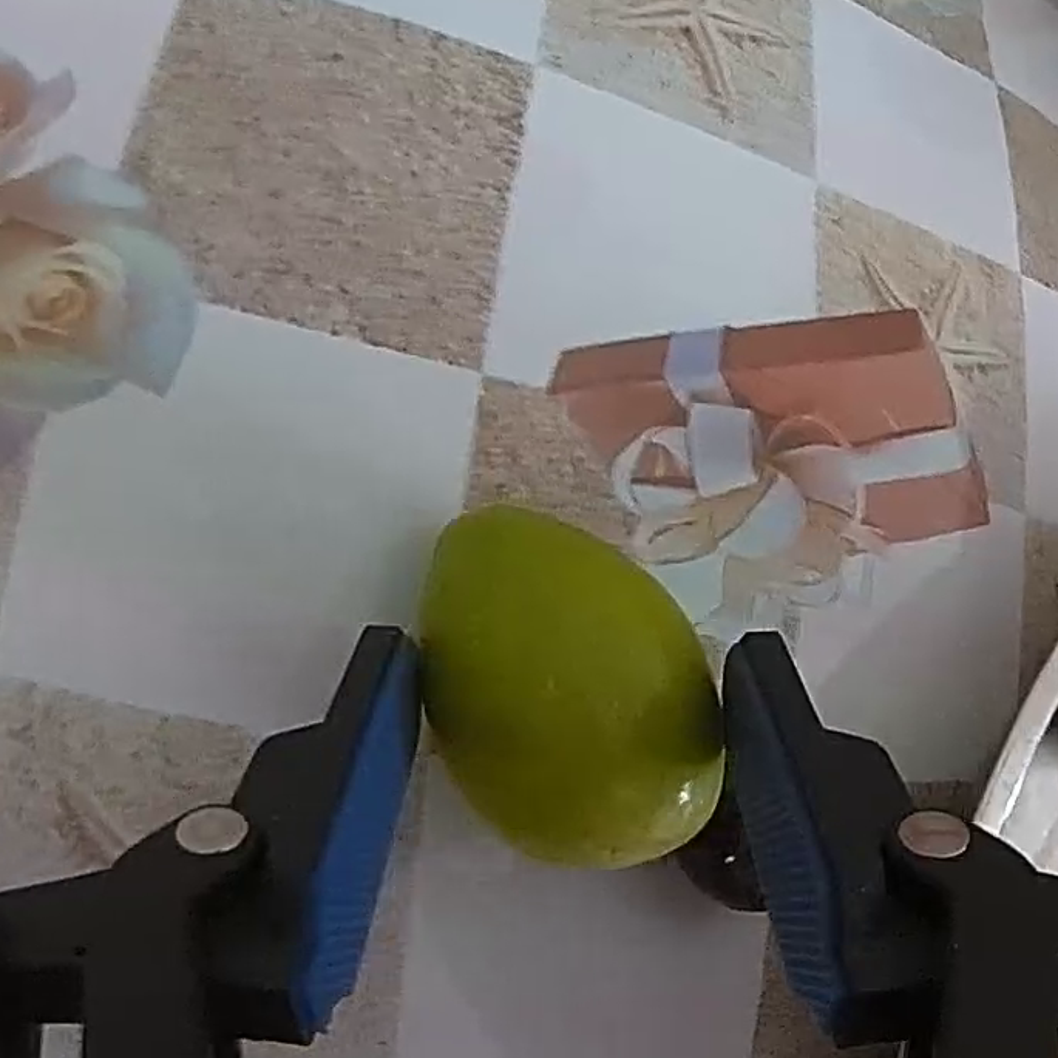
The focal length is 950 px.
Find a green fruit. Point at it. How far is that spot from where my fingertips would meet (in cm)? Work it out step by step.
Where the fingertips would meet: at (557, 648), depth ≈ 13.1 cm
Green fruit: at (564, 669), depth ≈ 11.2 cm
Forward = object depth - fingertip depth = 11.2 - 13.1 = -1.9 cm
Right of the fingertips ≈ 0.1 cm
Down from the fingertips ≈ -0.2 cm
Total distance = √(forward² + right² + down²) = √((-1.9)² + 0.1² + (-0.2)²) = 1.9 cm
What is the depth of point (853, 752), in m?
0.092
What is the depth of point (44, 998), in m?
0.063
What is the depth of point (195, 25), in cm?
14.6
